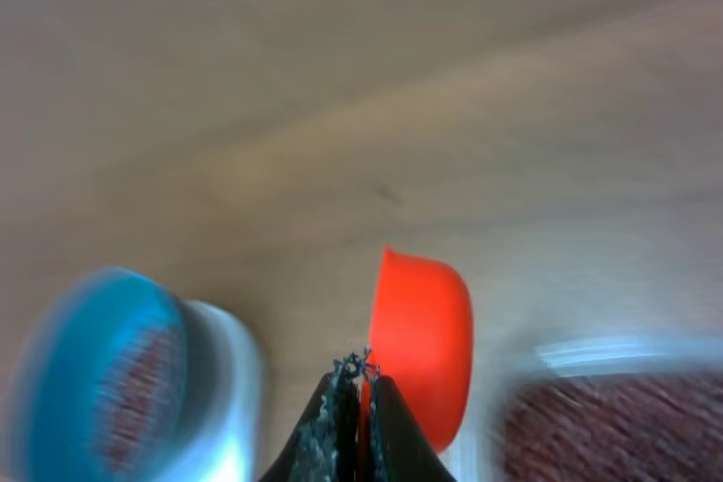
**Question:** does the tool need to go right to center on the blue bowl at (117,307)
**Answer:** Nope.

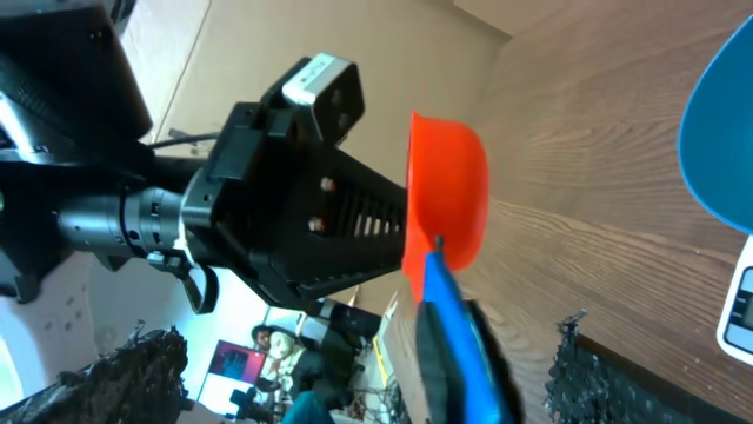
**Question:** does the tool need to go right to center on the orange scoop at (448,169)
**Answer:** Yep.

